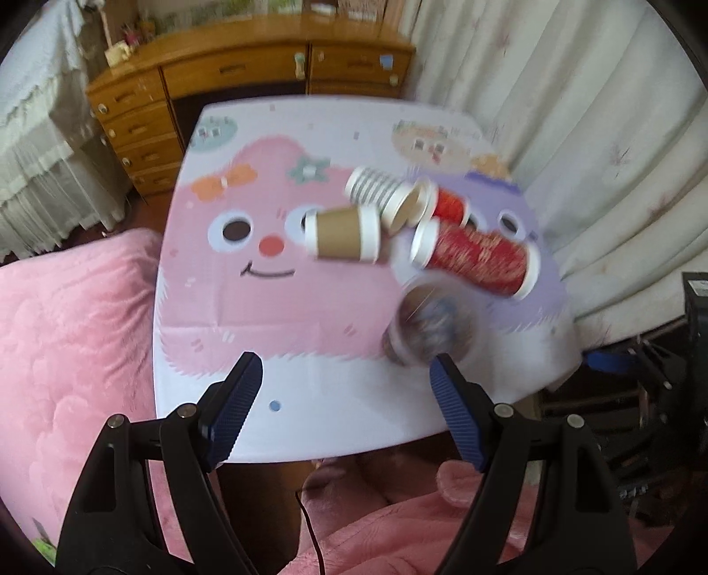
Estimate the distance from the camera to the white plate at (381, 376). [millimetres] No white plate in this image
depth check: point (254, 496) vs the pink cartoon-face cloth at (266, 266), which is farther point (254, 496)
point (127, 337) further than 800 millimetres from cam Nope
From this vantage point, how far off is point (320, 176)? [millimetres] 434
What's the distance from my viewpoint to the wooden dresser at (248, 75)? [millimetres] 727
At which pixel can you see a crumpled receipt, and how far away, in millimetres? Not found
